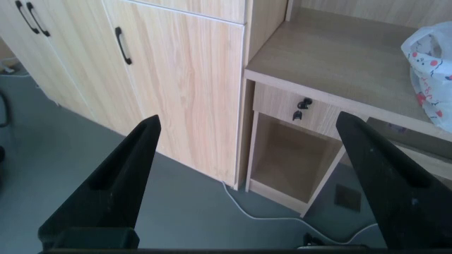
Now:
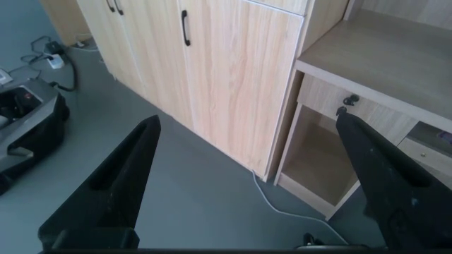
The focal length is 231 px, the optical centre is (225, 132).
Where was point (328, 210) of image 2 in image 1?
[302, 208]
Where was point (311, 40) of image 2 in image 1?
[256, 46]
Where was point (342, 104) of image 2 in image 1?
[296, 109]
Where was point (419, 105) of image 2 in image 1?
[368, 102]
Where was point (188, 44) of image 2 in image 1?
[129, 62]
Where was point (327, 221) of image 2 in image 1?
[302, 218]
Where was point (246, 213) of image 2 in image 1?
[222, 227]
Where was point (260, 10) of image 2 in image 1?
[198, 22]
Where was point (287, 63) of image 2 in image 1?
[236, 74]
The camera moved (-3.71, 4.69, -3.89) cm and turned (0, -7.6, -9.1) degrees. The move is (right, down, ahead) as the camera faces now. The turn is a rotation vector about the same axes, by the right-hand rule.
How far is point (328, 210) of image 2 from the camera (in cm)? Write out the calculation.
In image 1: (302, 208)
Lens distortion: small
Corrected for the turn = (302, 208) rotated by (0, 7.6, 9.1) degrees = (324, 226)
Disparity in y = 226 - 210 = 16 px
Pixels from centre = 226 - 132 = 94 px
Depth = (focal length · move down - pixels from centre · move ahead) / disparity = (231 · 4.69 - 94 · (-3.89)) / 16 = (1083.39 - (-365.66)) / 16 = 1449.05 / 16 = 90.6 cm
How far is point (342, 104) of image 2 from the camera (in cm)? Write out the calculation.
In image 1: (296, 109)
Lens distortion: small
Corrected for the turn = (296, 109) rotated by (0, 7.6, 9.1) degrees = (334, 122)
Disparity in y = 122 - 104 = 18 px
Pixels from centre = 122 - 132 = -10 px
Depth = (focal length · move down - pixels from centre · move ahead) / disparity = (231 · 4.69 - (-10) · (-3.89)) / 18 = (1083.39 - 38.9) / 18 = 1044.49 / 18 = 58.0 cm
